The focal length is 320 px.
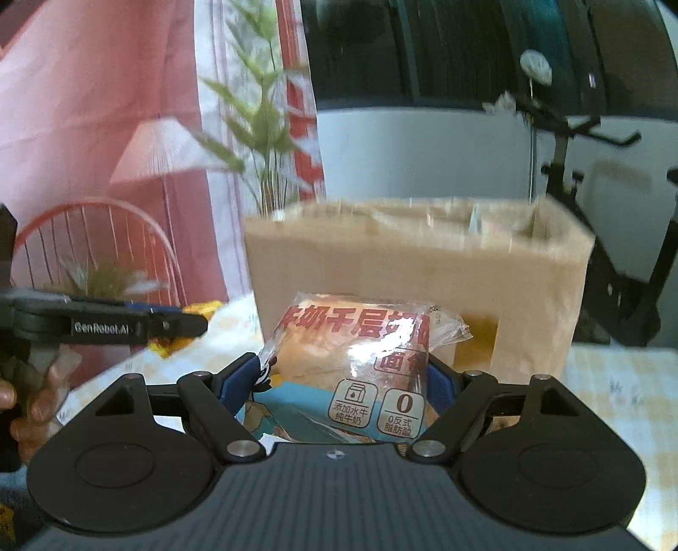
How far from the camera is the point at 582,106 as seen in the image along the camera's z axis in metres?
1.027

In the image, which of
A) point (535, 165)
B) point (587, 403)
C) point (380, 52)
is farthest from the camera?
point (535, 165)

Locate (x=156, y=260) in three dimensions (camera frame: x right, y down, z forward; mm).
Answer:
(-360, -41, 559)

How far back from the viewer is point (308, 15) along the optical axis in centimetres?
107.6

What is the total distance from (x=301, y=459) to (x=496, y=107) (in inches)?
67.29

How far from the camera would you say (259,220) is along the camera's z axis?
0.283 meters

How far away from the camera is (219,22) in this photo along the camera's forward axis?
531 millimetres

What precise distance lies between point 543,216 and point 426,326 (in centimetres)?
24.8

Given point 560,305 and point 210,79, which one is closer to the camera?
point 560,305

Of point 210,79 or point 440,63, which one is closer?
point 210,79

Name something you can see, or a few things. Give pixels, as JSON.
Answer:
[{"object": "clear bread package", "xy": [360, 352]}]

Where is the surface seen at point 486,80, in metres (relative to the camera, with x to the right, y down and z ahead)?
(0.792, -1.058, 1.290)

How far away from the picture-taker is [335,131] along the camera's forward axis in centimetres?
111.8

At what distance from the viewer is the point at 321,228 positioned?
241 mm

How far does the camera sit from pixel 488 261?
0.182 meters

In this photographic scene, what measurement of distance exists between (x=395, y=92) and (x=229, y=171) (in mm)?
1016

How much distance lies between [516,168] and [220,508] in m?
1.694

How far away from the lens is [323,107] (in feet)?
3.657
